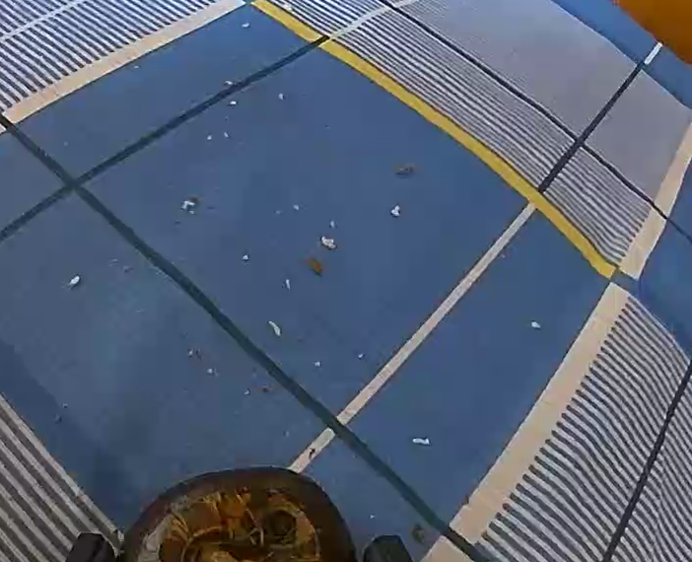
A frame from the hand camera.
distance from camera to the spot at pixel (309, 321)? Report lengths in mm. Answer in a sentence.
Measured from the camera, the spot at pixel (309, 321) is 151 mm away.

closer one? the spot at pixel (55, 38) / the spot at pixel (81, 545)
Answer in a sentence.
When the spot at pixel (55, 38) and the spot at pixel (81, 545) are compared by distance to the camera, the closer is the spot at pixel (81, 545).

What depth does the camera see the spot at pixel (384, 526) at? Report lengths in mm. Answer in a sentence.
The distance between the lens and the spot at pixel (384, 526) is 128 mm.

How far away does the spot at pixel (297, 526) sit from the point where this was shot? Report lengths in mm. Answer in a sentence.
Measured from the camera, the spot at pixel (297, 526) is 103 mm away.

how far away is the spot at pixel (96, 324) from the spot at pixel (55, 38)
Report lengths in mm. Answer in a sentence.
Measured point to point, the spot at pixel (55, 38) and the spot at pixel (96, 324) are 117 mm apart.

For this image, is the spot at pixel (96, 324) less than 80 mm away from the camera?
no

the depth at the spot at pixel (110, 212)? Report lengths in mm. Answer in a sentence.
The spot at pixel (110, 212) lies at roughly 152 mm from the camera.

